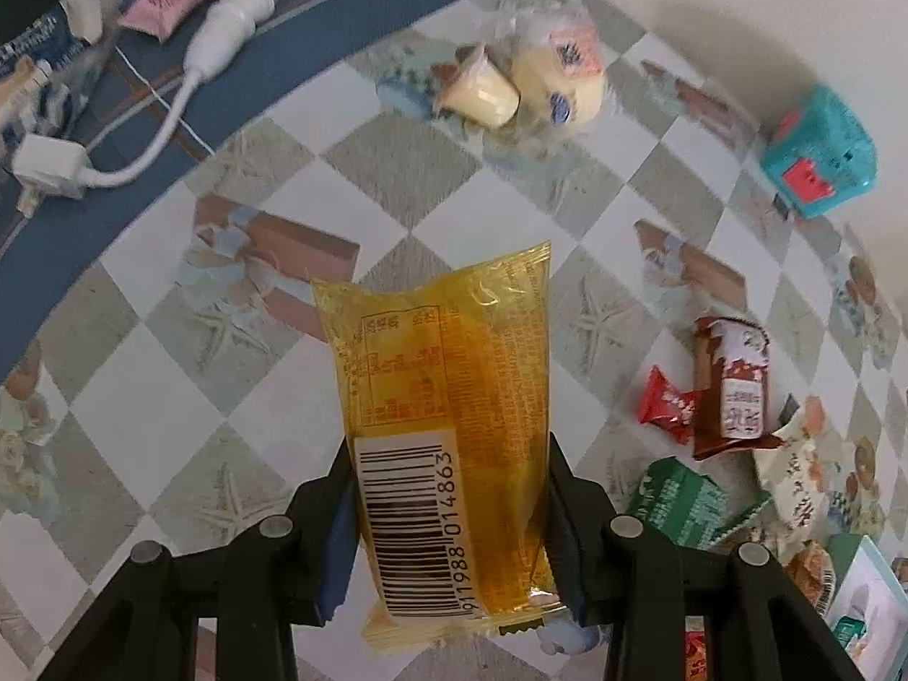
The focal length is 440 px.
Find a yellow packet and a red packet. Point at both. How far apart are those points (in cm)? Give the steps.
Yellow packet: at (441, 370), depth ≈ 9.7 cm
Red packet: at (670, 409), depth ≈ 19.6 cm
Difference across the image ≈ 11.5 cm
Depth difference = 19.6 − 9.7 = 9.9 cm
Straight-line distance = √(difference across the image² + depth difference²) = √(11.5² + 9.9²) = 15.2 cm
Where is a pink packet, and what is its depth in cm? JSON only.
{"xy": [168, 8], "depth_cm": 20.3}
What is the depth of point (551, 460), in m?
0.099
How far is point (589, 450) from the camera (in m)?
0.199
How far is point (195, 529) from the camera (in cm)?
15.8
